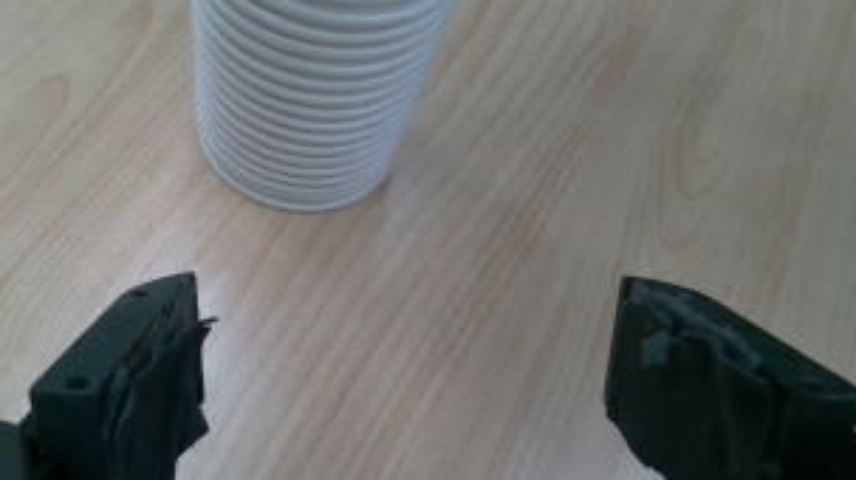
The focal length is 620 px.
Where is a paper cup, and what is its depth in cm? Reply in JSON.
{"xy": [317, 38], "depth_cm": 14.6}
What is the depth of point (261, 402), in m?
0.183
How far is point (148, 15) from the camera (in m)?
0.239
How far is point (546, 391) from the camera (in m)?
0.201
